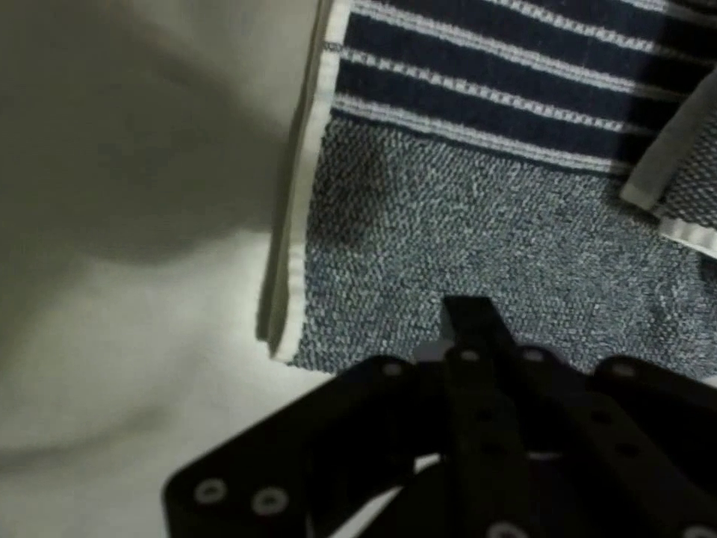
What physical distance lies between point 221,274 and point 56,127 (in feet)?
0.265

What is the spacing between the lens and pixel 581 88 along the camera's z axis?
0.255 metres

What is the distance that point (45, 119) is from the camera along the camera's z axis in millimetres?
202

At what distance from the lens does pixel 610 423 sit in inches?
3.70

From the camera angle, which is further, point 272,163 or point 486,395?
point 272,163

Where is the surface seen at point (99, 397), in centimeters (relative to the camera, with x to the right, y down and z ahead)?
(-10.6, 5.3, 22.8)

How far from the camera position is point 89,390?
22.6cm

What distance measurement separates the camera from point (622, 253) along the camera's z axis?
0.286 metres

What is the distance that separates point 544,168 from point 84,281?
207mm

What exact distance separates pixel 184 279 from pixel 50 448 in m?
0.087

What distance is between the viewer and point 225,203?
0.227 metres

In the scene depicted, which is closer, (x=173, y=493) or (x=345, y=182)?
(x=173, y=493)

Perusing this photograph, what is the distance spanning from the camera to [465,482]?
3.08 inches

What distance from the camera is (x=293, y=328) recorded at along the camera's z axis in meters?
0.237

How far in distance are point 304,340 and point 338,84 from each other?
4.33 inches

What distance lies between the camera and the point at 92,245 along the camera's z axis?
0.215 meters

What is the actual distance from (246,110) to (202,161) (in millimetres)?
27

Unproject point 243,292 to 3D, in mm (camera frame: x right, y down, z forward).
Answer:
(-49, 10, 237)

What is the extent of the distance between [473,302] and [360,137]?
0.100 metres

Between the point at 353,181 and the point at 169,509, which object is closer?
the point at 169,509

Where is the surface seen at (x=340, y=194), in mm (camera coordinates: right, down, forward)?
(-7, -32, 235)

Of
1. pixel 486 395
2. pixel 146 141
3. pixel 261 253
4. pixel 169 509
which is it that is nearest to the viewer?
pixel 169 509

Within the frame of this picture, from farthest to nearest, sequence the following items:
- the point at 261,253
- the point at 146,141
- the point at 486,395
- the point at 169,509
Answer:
the point at 261,253 → the point at 146,141 → the point at 486,395 → the point at 169,509
